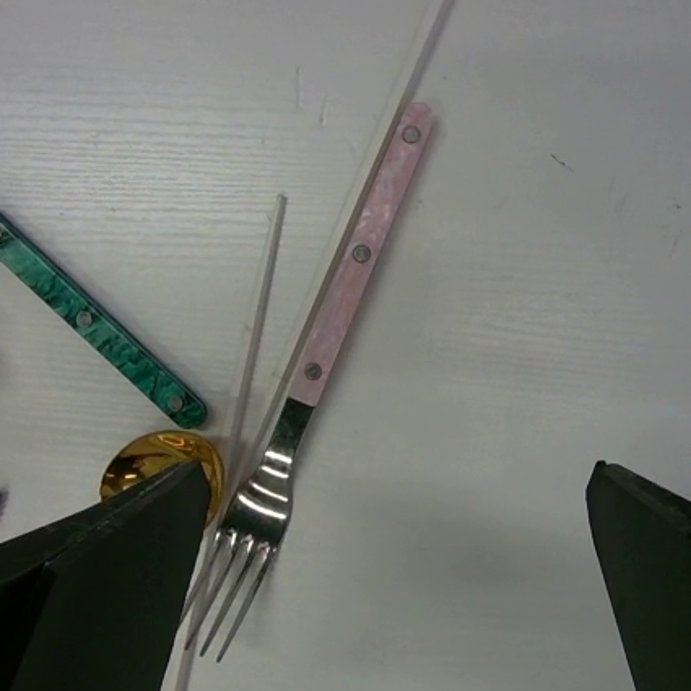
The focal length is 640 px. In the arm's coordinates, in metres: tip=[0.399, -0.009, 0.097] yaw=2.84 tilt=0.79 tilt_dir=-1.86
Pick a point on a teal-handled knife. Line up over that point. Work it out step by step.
Teal-handled knife: pixel (73, 309)
Going straight down, the gripper lands at: (400, 425)
Offset right in the image ~ -0.121 m
Offset up in the image ~ 0.045 m
Image right, in the arm's axes = (cos(yaw), sin(yaw)) = (cos(2.84), sin(2.84)) = (-0.955, 0.297)
Image up, in the arm's axes = (-sin(yaw), cos(yaw)) = (-0.297, -0.955)
Move = offset right * image right + offset up * image up = -0.121 * (-0.955, 0.297) + 0.045 * (-0.297, -0.955) = (0.102, -0.079) m
Goal = tip + move = (0.399, -0.009) + (0.102, -0.079) = (0.501, -0.088) m
Length of the move = sqrt(0.102**2 + (-0.079)**2) = 0.129 m
Already lined up (within 0.02 m)? 0.129 >= 0.02, so no
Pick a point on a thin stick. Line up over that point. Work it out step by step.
Thin stick: pixel (252, 342)
Going straight down, the gripper lands at: (400, 425)
Offset right in the image ~ -0.055 m
Offset up in the image ~ 0.032 m
Image right, in the arm's axes = (cos(yaw), sin(yaw)) = (cos(2.84), sin(2.84)) = (-0.955, 0.297)
Image up, in the arm's axes = (-sin(yaw), cos(yaw)) = (-0.297, -0.955)
Move = offset right * image right + offset up * image up = -0.055 * (-0.955, 0.297) + 0.032 * (-0.297, -0.955) = (0.043, -0.047) m
Goal = tip + move = (0.399, -0.009) + (0.043, -0.047) = (0.442, -0.056) m
Length of the move = sqrt(0.043**2 + (-0.047)**2) = 0.064 m
Already lined up (within 0.02 m)? 0.064 >= 0.02, so no
